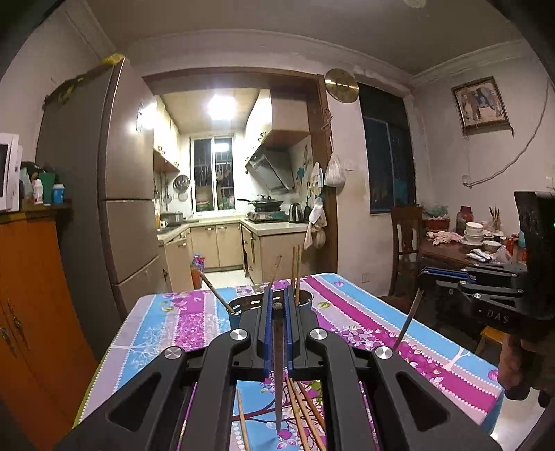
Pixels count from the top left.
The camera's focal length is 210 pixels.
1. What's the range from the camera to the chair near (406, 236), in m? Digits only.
1.85
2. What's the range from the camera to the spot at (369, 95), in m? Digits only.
1.70
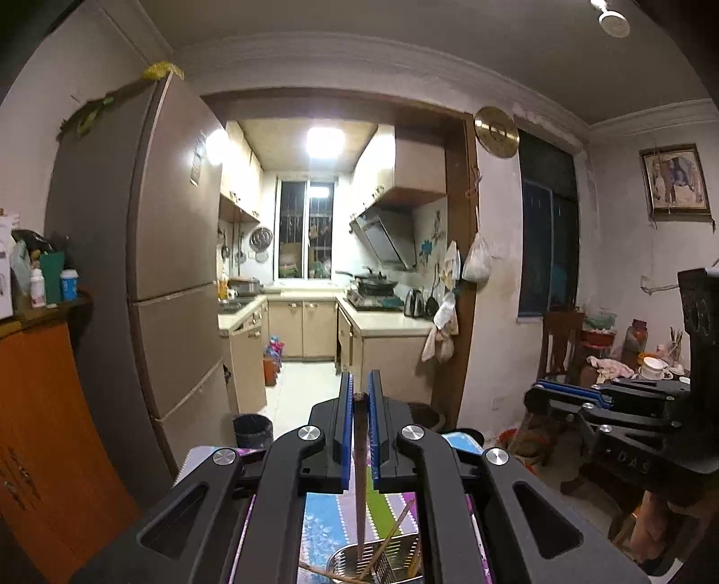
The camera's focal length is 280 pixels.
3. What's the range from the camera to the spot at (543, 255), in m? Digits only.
1.61
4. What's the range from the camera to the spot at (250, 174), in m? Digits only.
2.41
